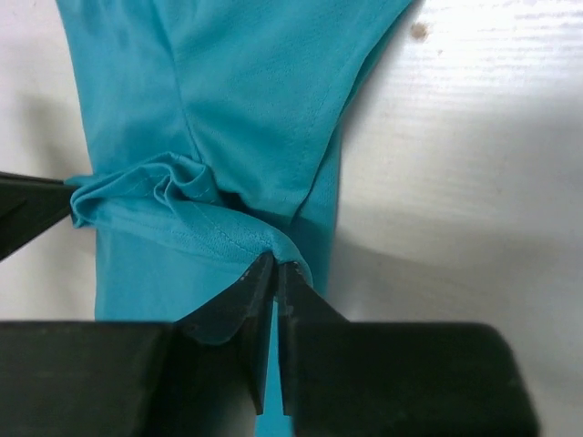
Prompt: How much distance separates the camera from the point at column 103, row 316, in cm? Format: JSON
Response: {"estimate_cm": 29.1}

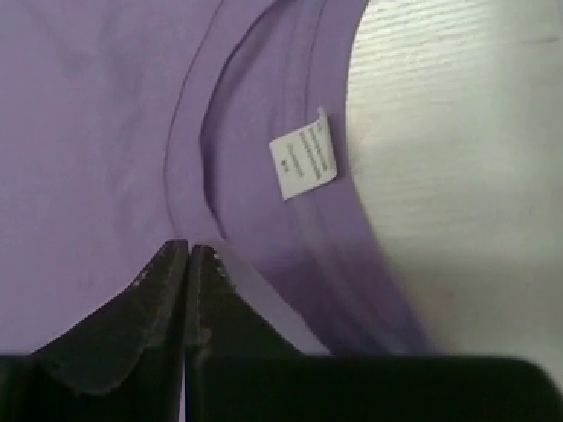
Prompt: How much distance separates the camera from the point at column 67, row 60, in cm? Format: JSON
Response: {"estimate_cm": 27.4}

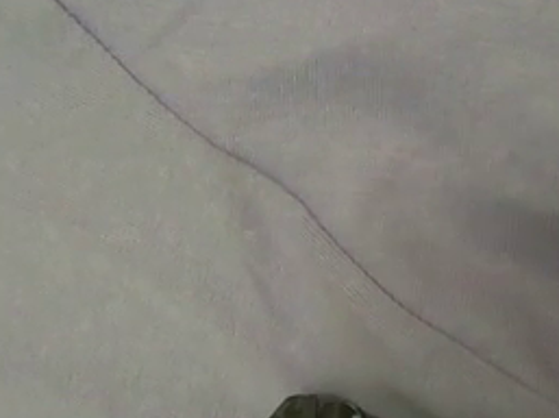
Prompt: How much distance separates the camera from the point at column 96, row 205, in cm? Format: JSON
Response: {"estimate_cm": 16.3}

